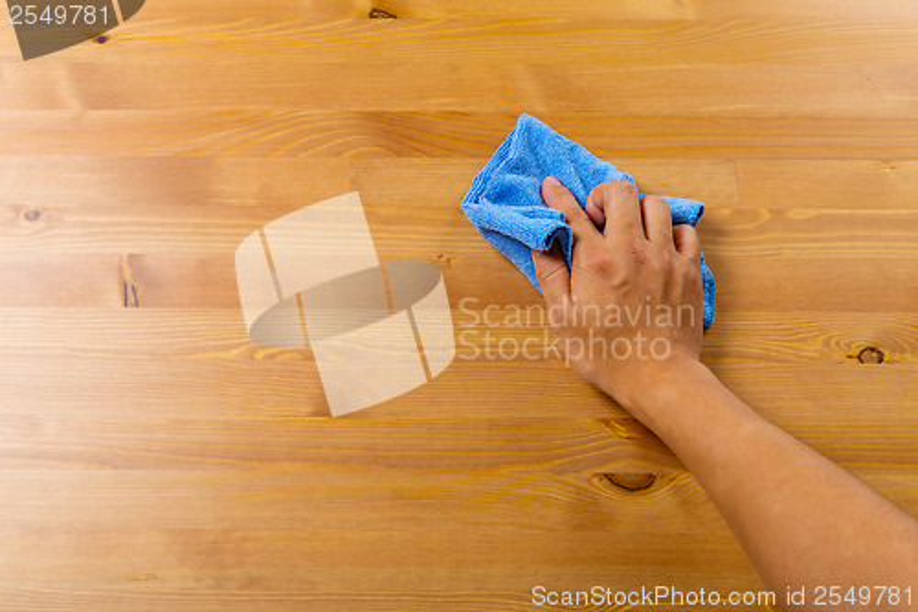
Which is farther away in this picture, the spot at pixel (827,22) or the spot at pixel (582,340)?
the spot at pixel (827,22)

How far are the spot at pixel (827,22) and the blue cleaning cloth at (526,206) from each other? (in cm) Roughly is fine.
27 cm

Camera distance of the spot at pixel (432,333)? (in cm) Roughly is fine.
55 cm

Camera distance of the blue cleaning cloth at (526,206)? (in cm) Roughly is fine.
55 cm

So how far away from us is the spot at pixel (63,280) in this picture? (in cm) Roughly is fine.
56 cm

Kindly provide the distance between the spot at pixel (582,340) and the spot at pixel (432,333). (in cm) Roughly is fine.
10 cm

